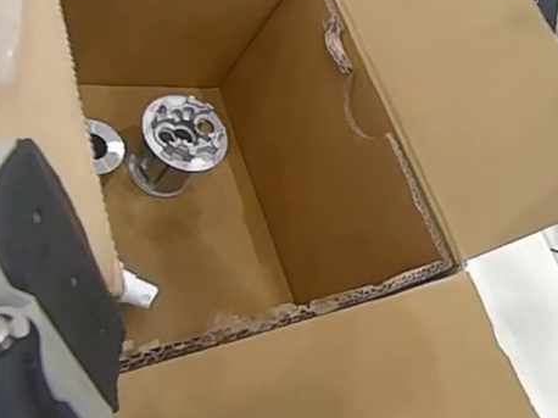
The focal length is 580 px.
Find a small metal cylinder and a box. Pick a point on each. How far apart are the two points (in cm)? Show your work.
Small metal cylinder: pixel (180, 131), depth ~ 38.2 cm
Box: pixel (321, 372), depth ~ 23.4 cm
Offset in the image plane ~ 14.2 cm
Depth offset = 38.2 - 23.4 = 14.8 cm
Straight-line distance = sqrt(offset in the image plane**2 + depth offset**2) = sqrt(14.2**2 + 14.8**2) = 20.5 cm
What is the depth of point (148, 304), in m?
0.349
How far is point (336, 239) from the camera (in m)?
0.391
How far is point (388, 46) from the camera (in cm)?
37.0
